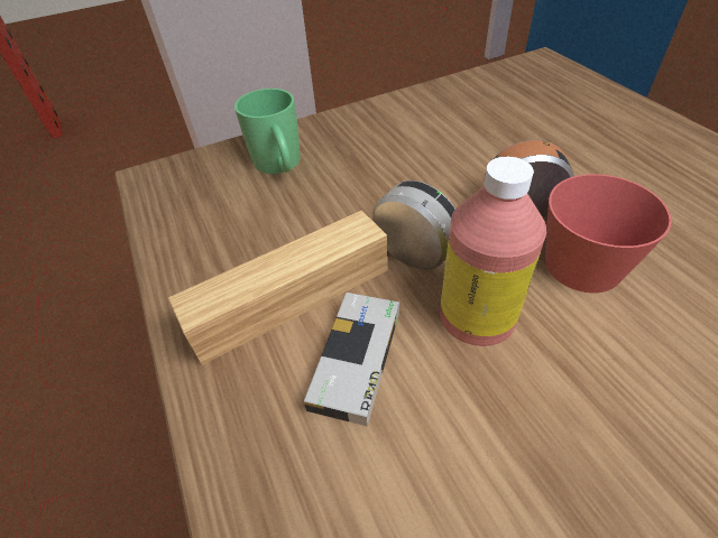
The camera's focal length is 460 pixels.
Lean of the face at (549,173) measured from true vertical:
0°
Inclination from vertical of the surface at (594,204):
10°
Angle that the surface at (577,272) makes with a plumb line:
11°
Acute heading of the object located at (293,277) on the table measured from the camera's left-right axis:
32°
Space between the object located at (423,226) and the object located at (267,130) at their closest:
5 in
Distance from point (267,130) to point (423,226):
9 in
